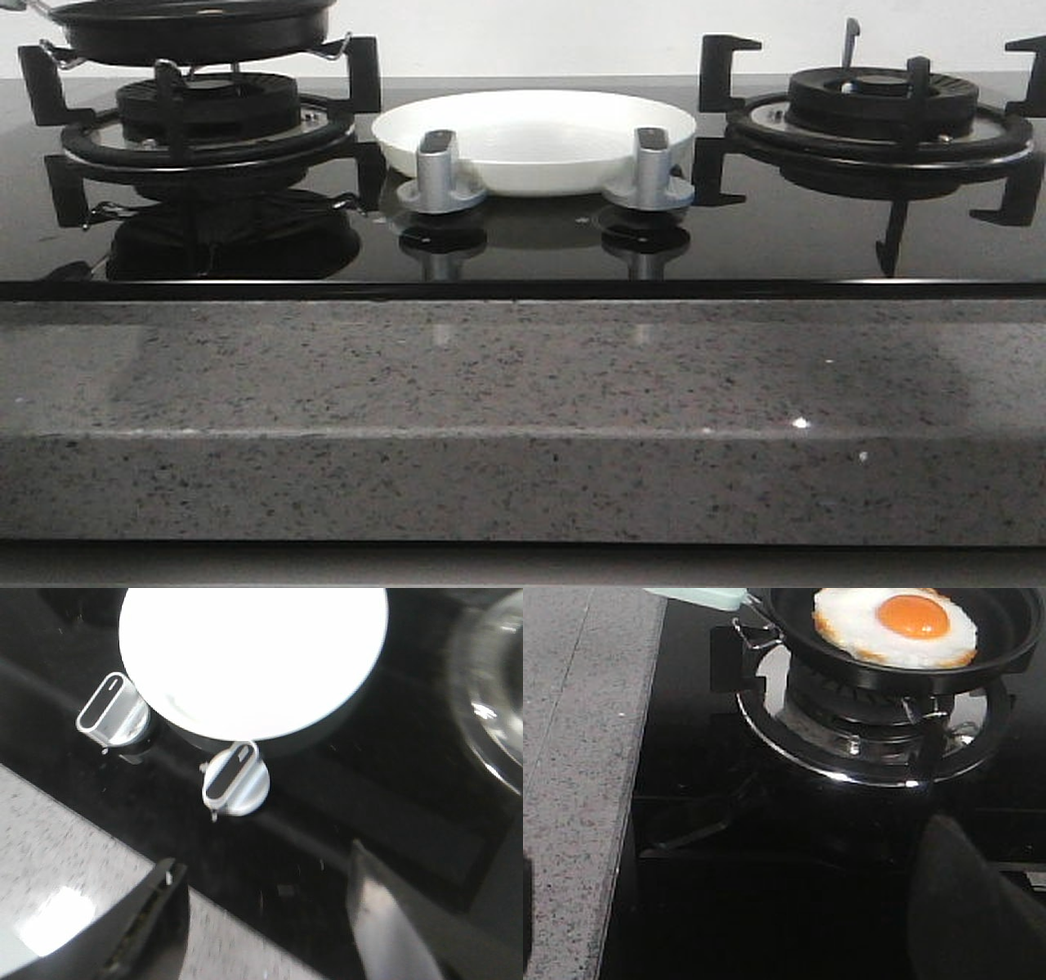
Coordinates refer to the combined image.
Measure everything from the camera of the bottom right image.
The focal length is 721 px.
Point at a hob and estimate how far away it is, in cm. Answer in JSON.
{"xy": [770, 923], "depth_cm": 35.3}
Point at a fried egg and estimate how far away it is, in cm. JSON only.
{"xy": [897, 622], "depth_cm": 42.0}
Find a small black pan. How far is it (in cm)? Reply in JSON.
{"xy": [1007, 591], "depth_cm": 44.2}
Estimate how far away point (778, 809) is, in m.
0.408
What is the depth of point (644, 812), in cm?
40.5
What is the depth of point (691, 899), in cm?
36.2
